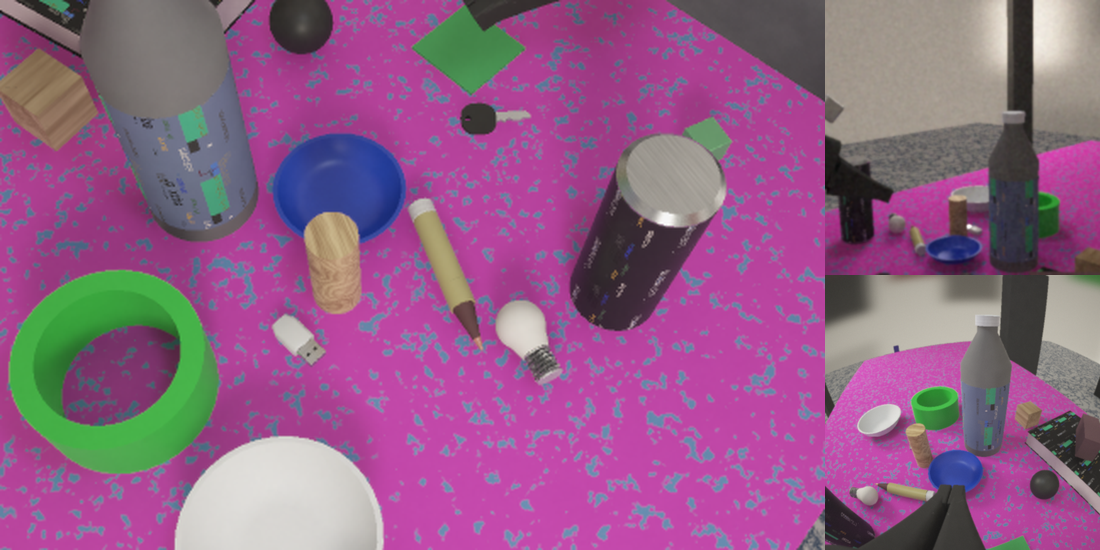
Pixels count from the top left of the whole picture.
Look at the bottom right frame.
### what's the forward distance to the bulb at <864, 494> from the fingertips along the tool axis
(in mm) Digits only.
61

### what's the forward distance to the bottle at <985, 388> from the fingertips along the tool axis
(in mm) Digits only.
111

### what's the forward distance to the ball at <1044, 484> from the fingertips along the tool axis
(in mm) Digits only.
83

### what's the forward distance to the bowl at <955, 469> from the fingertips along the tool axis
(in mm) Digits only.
140

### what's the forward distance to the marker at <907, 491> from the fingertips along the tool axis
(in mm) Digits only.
87

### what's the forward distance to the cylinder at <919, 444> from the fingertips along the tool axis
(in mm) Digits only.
119

